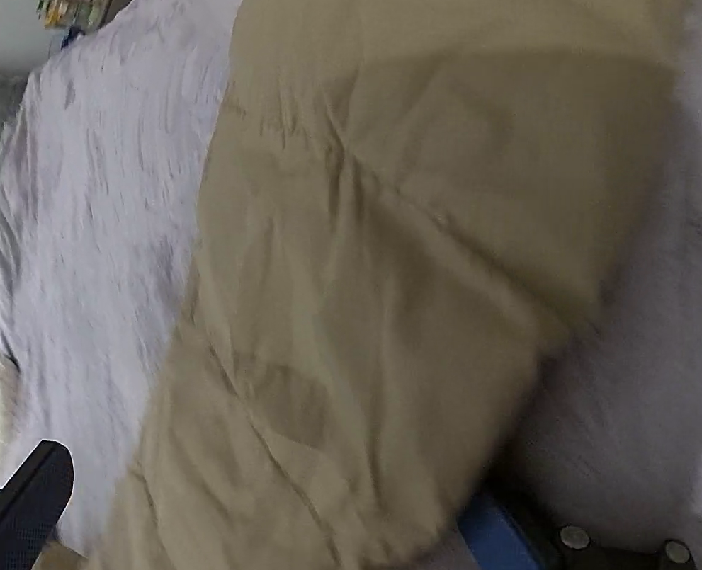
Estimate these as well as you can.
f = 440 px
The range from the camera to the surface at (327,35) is 4.4 in.
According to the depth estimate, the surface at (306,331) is 4.8 in from the camera.
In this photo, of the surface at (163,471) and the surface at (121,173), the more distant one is the surface at (121,173).
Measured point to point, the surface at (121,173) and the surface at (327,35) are 10.3 in apart.
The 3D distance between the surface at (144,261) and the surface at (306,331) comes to 7.7 in.
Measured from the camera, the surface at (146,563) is 7.2 in away.
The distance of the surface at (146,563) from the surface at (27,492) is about 6.3 in.
